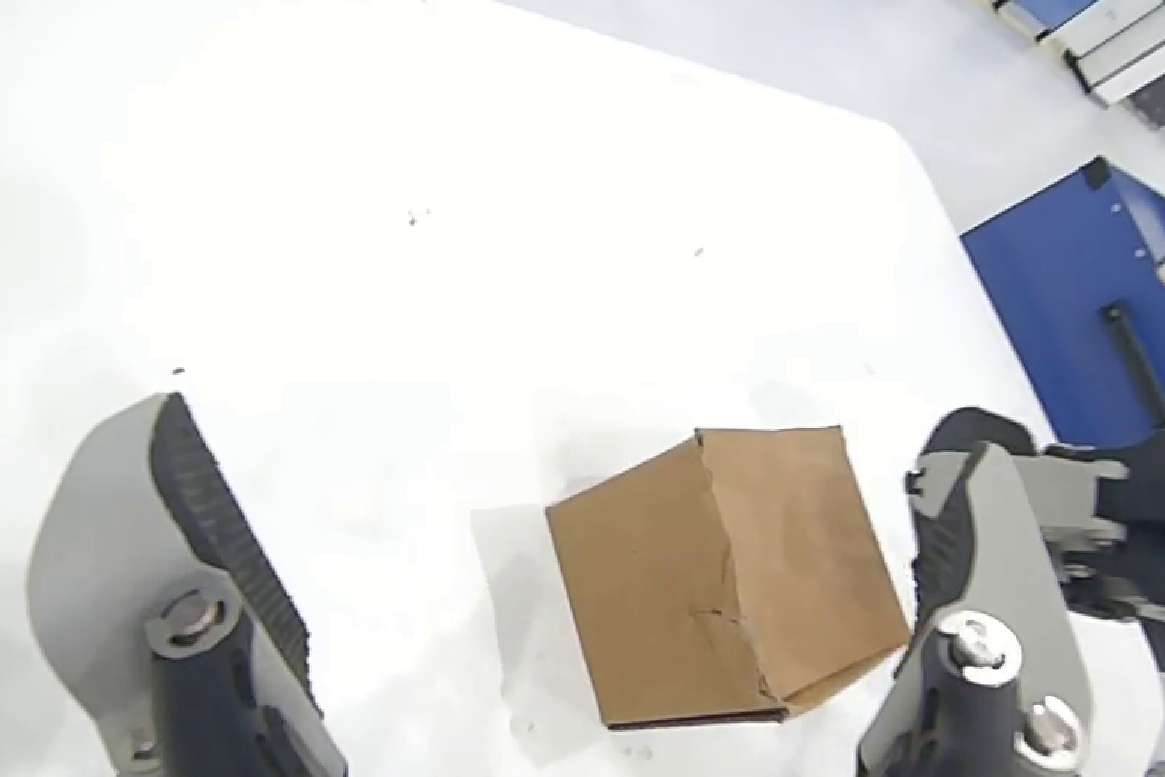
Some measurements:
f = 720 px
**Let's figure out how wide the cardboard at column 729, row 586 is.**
109mm.

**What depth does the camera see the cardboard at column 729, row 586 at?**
211mm.

